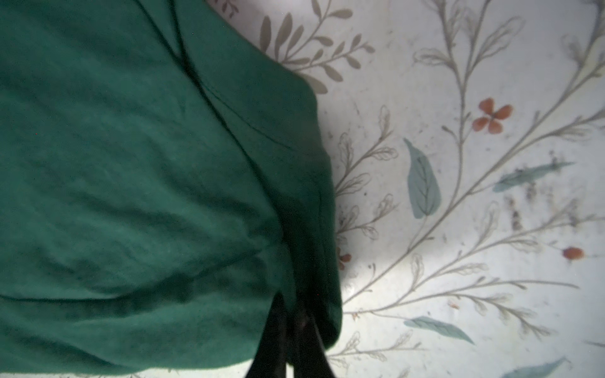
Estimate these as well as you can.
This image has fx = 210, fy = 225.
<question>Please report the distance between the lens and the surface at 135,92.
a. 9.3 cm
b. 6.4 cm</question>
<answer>a. 9.3 cm</answer>
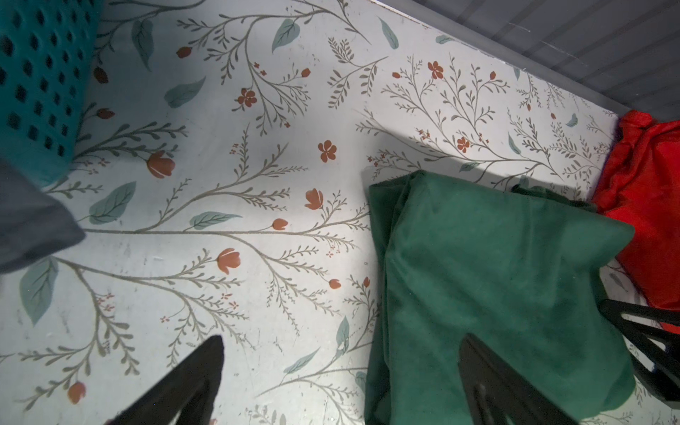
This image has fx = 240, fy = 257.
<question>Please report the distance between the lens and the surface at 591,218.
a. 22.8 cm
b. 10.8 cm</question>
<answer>a. 22.8 cm</answer>
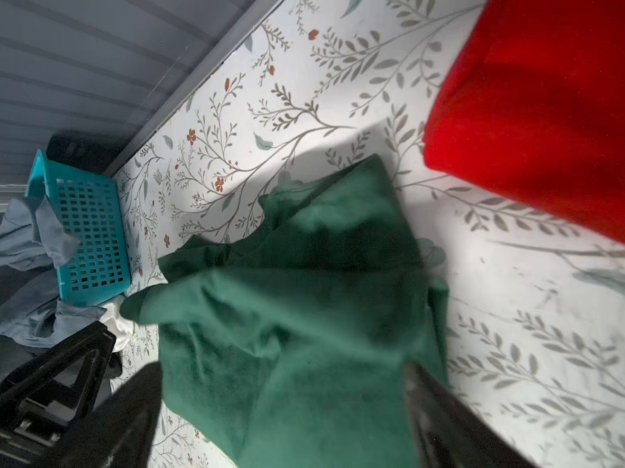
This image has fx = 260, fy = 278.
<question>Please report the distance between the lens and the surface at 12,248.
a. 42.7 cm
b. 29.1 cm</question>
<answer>a. 42.7 cm</answer>
